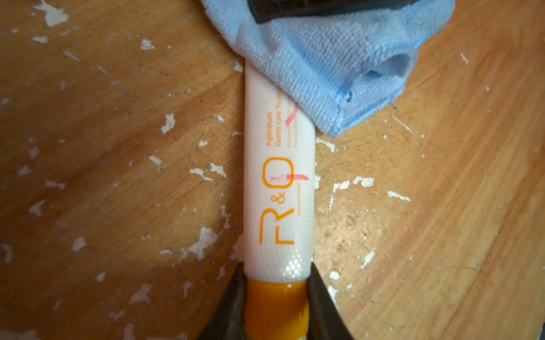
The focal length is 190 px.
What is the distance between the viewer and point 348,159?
0.410 ft

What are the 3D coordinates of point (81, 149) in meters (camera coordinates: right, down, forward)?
(-0.091, -0.007, 0.090)

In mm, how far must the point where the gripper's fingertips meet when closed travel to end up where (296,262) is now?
23

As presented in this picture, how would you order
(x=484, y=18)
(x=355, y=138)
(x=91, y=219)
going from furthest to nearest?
(x=484, y=18) → (x=355, y=138) → (x=91, y=219)

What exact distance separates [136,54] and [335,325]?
14.7cm

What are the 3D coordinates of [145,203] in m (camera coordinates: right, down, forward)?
(-0.063, 0.017, 0.093)

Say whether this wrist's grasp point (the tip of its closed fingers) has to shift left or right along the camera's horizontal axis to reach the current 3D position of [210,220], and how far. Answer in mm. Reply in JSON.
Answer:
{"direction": "left", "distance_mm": 33}

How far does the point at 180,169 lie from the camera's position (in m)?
0.099

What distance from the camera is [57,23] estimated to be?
0.096 meters

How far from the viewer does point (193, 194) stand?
0.324ft

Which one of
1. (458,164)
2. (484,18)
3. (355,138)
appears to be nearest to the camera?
(355,138)

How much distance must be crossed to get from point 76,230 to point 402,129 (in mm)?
199

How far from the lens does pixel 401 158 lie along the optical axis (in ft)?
0.447

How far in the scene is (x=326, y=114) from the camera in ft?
0.307

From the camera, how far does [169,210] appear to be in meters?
0.095

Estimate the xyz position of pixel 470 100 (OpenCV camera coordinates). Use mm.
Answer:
(171, -54, 166)

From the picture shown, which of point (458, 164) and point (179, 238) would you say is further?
point (458, 164)

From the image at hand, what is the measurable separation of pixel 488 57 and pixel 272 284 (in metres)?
0.273

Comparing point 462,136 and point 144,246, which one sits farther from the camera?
point 462,136

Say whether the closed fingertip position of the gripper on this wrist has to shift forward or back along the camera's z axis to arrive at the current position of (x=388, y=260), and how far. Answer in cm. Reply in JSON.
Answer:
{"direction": "forward", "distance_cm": 2.5}

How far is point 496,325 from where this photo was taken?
0.436 feet

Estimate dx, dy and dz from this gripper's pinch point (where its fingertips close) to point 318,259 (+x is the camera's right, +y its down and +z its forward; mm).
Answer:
(25, 0, 14)

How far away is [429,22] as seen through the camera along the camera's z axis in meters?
0.102

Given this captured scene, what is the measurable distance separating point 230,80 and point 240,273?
98 mm

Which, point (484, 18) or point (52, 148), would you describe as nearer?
point (52, 148)

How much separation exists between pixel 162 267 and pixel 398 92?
0.155 meters
